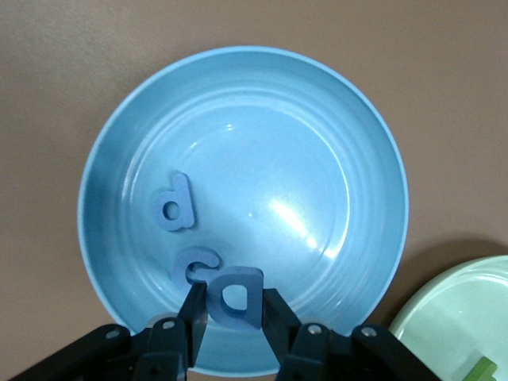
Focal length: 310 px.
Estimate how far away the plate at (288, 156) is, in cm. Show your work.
Actual span: about 19.5 cm
Edges: (80, 188), (407, 190)
Span in pixels = sqrt((407 - 80)^2 + (190 - 188)^2) = 327 px
Depth = focal length * actual span / span in pixels = 310 * 19.5 / 327 = 18.5 cm
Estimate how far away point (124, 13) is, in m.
0.182
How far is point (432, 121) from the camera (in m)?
0.226
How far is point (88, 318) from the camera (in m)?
0.198
